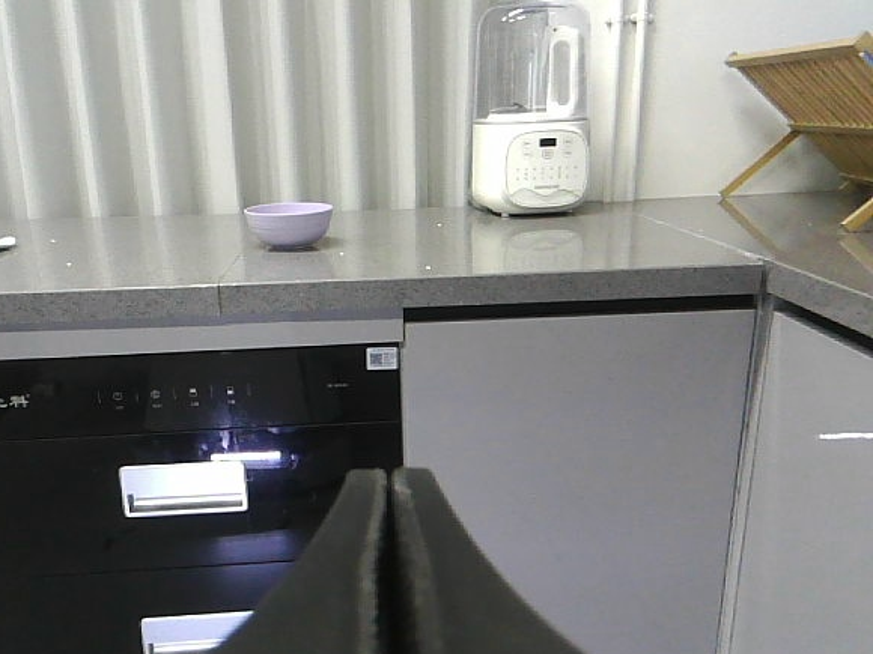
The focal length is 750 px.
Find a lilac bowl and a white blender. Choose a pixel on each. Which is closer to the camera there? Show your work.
Lilac bowl: pixel (292, 226), depth ~ 109.2 cm
White blender: pixel (530, 128), depth ~ 131.4 cm
Depths: 109.2 < 131.4
Closer to the camera: lilac bowl
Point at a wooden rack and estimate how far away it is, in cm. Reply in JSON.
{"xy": [818, 83], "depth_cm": 124.5}
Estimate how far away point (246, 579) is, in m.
1.072
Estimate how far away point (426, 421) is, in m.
1.009
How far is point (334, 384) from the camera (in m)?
0.987
